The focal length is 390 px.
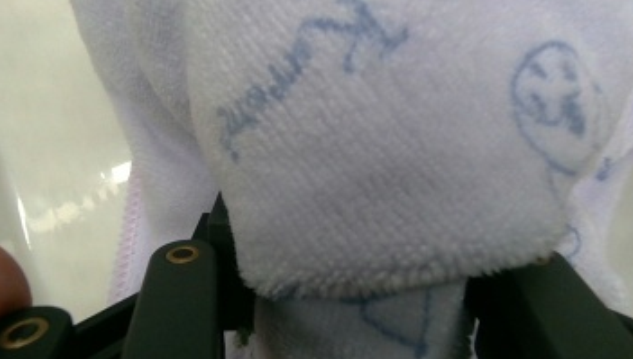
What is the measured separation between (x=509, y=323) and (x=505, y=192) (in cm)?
2.2

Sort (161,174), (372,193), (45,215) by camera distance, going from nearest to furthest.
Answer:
1. (372,193)
2. (161,174)
3. (45,215)

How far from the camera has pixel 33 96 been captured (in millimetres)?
126

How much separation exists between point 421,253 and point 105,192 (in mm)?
107

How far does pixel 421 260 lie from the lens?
0.201 feet

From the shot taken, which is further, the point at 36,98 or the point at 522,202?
the point at 36,98

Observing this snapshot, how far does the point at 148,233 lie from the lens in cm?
11.1

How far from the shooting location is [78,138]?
0.411ft

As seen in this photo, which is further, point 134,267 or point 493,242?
point 134,267

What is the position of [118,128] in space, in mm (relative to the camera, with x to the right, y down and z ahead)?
(-66, -17, 125)

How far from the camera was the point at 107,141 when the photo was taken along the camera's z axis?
0.411 ft

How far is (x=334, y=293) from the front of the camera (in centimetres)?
6.4

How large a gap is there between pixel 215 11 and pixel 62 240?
0.344ft

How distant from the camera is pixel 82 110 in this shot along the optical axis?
0.126 meters

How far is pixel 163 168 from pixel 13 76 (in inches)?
2.99

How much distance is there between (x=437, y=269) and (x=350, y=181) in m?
0.020

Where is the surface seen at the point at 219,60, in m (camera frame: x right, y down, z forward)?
(-0.015, -0.018, 0.060)

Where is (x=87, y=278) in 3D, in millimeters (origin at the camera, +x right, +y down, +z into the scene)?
(-75, 33, 123)

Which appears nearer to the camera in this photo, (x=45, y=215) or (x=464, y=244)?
(x=464, y=244)

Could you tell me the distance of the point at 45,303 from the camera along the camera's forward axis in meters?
0.123

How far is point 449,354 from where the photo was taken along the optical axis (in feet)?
0.233

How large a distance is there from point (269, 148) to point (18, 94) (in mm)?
117

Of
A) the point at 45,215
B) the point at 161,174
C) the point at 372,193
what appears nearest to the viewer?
the point at 372,193
